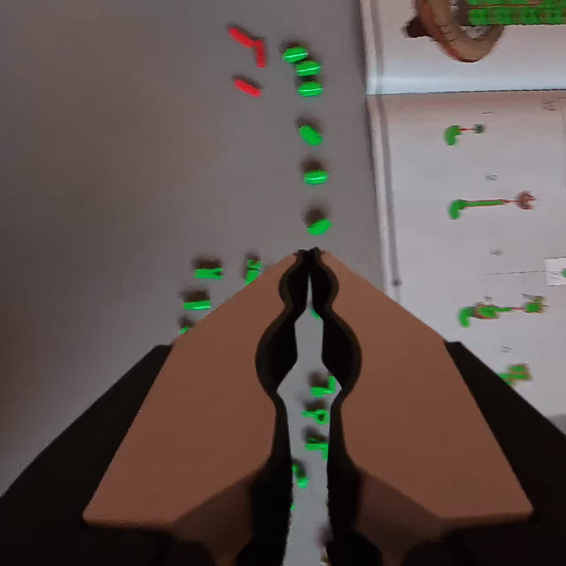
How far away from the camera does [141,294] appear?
0.270 m

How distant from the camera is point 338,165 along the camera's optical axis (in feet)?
0.904

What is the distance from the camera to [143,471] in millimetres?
72

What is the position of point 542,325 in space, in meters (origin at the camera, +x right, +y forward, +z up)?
(0.153, 0.262, -0.025)

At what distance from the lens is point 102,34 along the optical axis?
11.28 inches

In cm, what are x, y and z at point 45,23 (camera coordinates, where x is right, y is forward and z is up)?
(-13.6, 28.8, 14.9)

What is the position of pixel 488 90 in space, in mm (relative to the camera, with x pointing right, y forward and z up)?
(126, 280, 116)

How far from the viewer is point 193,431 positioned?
0.078m

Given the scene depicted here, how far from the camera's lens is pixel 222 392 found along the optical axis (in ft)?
0.280

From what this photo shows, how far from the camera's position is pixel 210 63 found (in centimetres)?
28.4

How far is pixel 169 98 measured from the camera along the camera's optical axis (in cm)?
28.2

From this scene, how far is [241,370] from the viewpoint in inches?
3.54
